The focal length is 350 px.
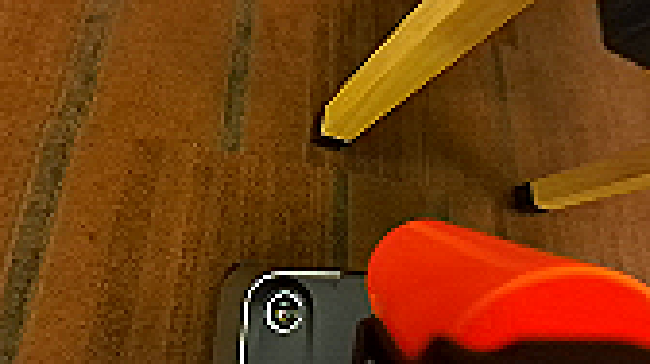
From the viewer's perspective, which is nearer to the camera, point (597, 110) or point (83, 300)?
point (83, 300)

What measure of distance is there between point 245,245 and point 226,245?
0.042 m

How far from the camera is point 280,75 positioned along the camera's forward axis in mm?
958

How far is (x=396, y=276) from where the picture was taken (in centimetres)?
14.9

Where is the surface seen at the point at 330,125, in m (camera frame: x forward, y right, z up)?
(0.837, 0.014, 0.134)

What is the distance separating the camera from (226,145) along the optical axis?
0.845 metres

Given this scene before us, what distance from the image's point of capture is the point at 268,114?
0.911 m

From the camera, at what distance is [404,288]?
140mm

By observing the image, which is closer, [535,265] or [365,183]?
[535,265]

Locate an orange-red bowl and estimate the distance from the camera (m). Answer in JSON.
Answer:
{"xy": [508, 292], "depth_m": 0.105}

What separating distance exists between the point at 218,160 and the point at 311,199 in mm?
244

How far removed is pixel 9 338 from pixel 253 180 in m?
0.526

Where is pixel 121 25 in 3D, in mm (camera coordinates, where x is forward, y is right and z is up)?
(836, -484, 375)

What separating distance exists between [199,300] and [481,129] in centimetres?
102.9

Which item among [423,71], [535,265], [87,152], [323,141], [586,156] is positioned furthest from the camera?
[586,156]

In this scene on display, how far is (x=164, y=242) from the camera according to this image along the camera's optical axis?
0.742 meters

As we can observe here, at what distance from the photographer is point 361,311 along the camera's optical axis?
55.0 cm

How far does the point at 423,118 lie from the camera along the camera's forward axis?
3.677 feet
